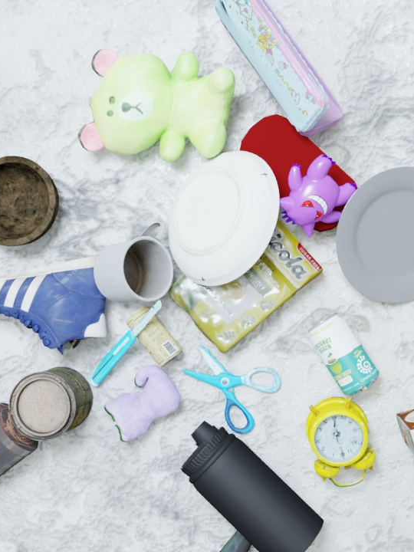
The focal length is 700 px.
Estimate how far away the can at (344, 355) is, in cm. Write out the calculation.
Opposite edges: (322, 322), (365, 389)
Actual span across the line of sight ≈ 10.5 cm
Apparent span = √((365 - 322)² + (389 - 322)²) = 80 px
Distance from the camera = focal length × actual span / apparent span = 700 × 10.5 / 80 = 91.9 cm
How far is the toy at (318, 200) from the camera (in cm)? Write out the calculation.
Opposite edges: (290, 168), (339, 219)
Actual span across the line of sight ≈ 8.9 cm
Apparent span = √((339 - 290)² + (219 - 168)²) = 71 px
Distance from the camera = focal length × actual span / apparent span = 700 × 8.9 / 71 = 87.7 cm
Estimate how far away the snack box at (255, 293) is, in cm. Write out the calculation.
Opposite edges: (193, 321), (296, 236)
Actual span across the line of sight ≈ 17.8 cm
Apparent span = √((296 - 193)² + (321 - 236)²) = 134 px
Distance from the camera = focal length × actual span / apparent span = 700 × 17.8 / 134 = 93.0 cm
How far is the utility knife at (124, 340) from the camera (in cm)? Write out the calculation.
Opposite edges: (160, 300), (92, 383)
Actual span across the line of sight ≈ 14.4 cm
Apparent span = √((160 - 92)² + (383 - 300)²) = 107 px
Distance from the camera = focal length × actual span / apparent span = 700 × 14.4 / 107 = 94.2 cm
